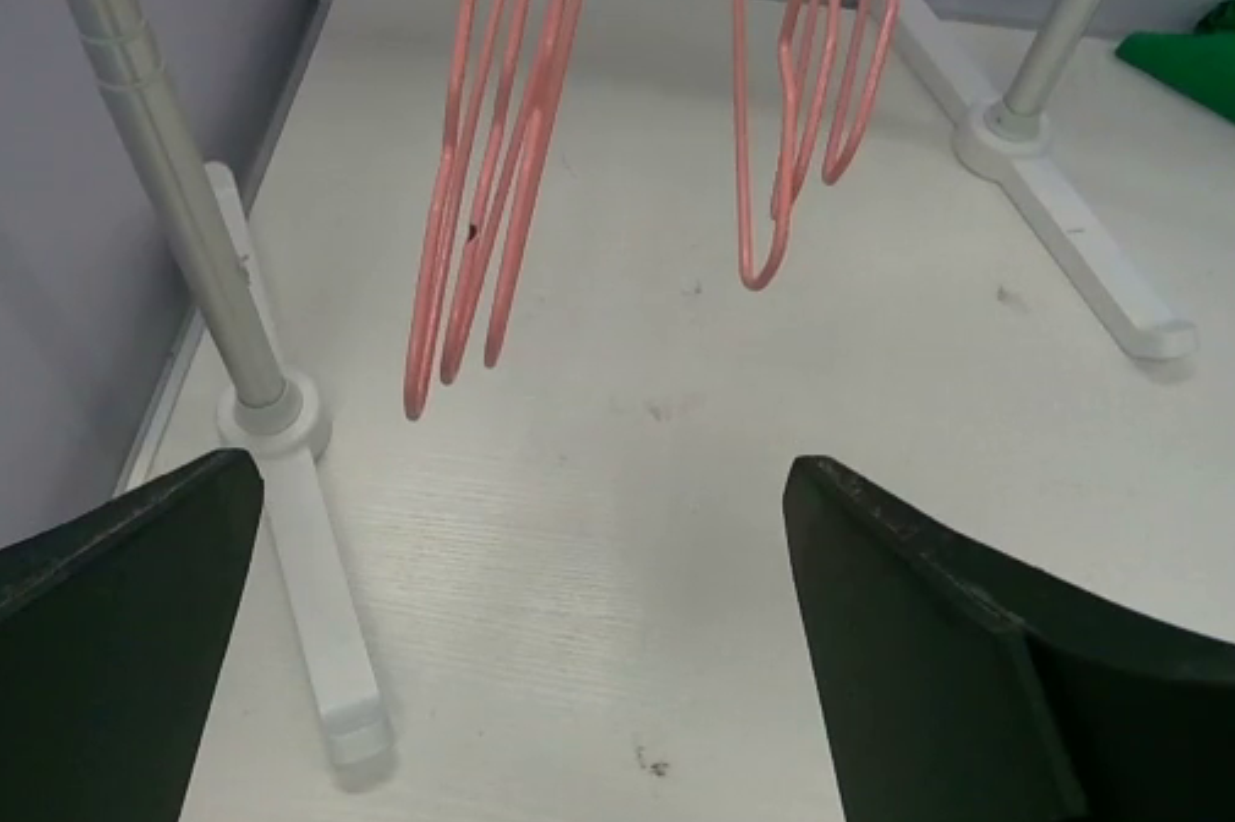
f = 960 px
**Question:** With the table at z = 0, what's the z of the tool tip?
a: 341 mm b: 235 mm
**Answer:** a

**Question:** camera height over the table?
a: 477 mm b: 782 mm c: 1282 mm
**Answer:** a

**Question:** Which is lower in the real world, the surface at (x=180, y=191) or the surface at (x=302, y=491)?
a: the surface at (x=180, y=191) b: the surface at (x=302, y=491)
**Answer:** b

